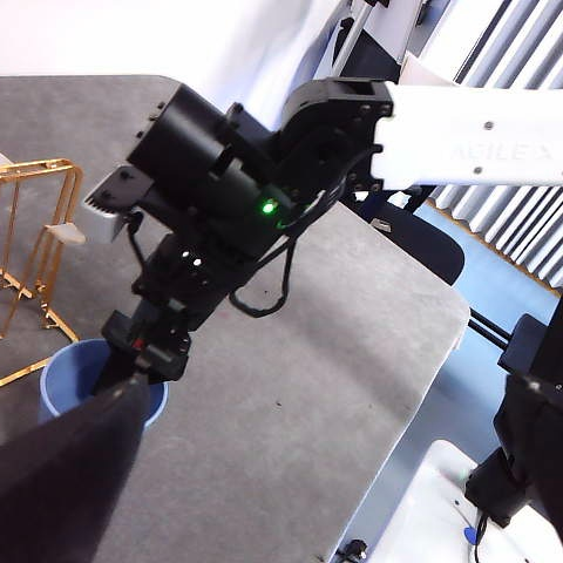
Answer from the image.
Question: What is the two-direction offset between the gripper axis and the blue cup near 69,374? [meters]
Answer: 0.189 metres left, 0.129 metres down

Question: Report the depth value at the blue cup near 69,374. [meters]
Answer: About 0.392 metres

